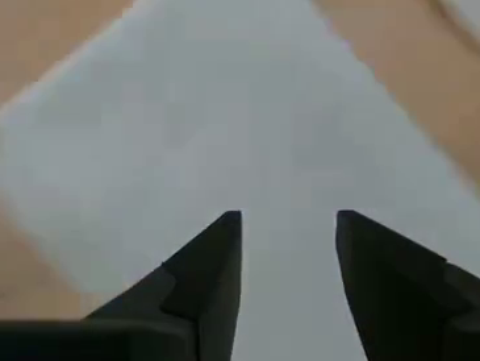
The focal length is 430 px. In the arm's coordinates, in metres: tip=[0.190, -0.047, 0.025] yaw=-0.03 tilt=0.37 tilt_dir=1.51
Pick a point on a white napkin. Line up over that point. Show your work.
White napkin: pixel (215, 111)
Spot straight below the gripper: (280, 211)
Error right in the picture ≈ -0.023 m
Error up in the picture ≈ 0.035 m
Picture right, in the arm's axes = (cos(yaw), sin(yaw)) = (cos(-0.03), sin(-0.03)) = (1.000, -0.030)
Picture up, in the arm's axes = (-sin(yaw), cos(yaw)) = (0.030, 1.000)
Move = error right * picture right + error up * picture up = -0.023 * (1.000, -0.030) + 0.035 * (0.030, 1.000) = (-0.022, 0.036) m
New position = tip + move = (0.190, -0.047) + (-0.022, 0.036) = (0.168, -0.011) m
Distance to move = sqrt((-0.022)^2 + 0.036^2) = 0.042 m
Lined up before moving (within 0.02 m)? 0.042 >= 0.02, so no
